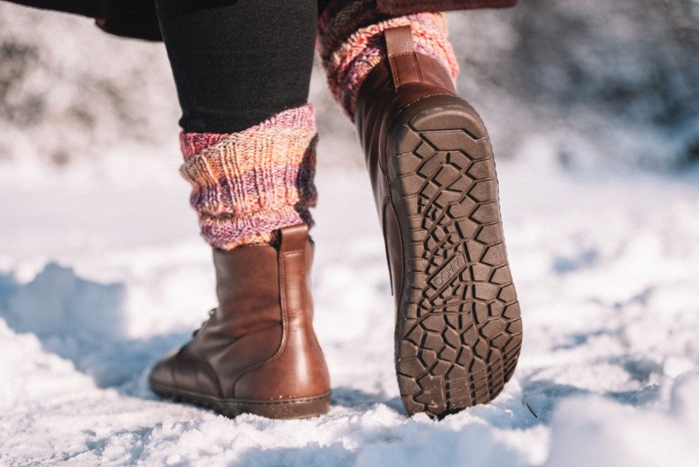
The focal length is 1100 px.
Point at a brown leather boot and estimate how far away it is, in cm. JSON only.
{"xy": [439, 231], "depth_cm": 79.7}
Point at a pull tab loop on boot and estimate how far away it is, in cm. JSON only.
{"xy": [402, 56], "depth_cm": 84.6}
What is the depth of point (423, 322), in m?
0.808
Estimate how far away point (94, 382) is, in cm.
99.5
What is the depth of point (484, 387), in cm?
82.8
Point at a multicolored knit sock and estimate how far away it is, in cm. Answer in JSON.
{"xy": [253, 179], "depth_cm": 85.9}
